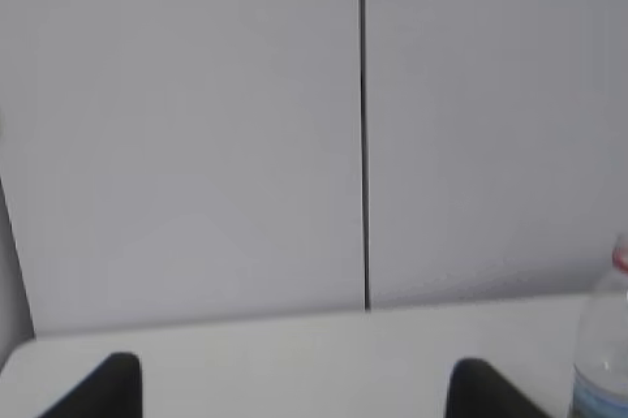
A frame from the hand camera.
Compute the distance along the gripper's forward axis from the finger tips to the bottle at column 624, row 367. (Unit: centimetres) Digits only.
26
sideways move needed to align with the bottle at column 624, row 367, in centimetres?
right 21
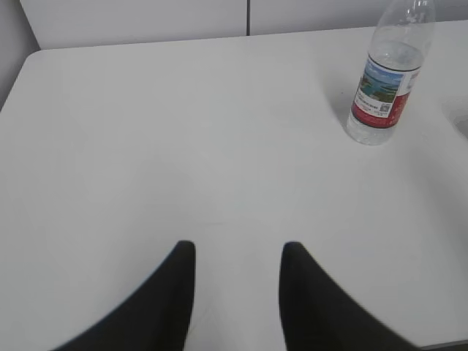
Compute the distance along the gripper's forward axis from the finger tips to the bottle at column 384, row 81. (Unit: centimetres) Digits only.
32
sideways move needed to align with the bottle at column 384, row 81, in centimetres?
right 17
